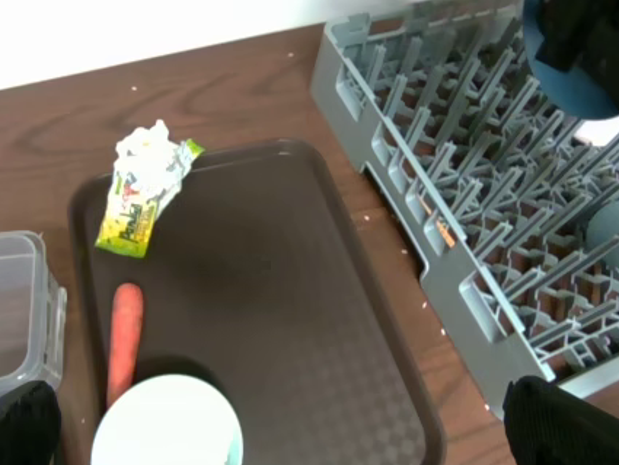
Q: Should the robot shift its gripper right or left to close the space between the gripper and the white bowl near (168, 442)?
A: left
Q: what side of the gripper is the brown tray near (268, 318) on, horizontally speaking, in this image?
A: left
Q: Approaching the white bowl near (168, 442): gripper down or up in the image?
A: down
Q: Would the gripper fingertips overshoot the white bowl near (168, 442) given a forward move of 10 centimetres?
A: no
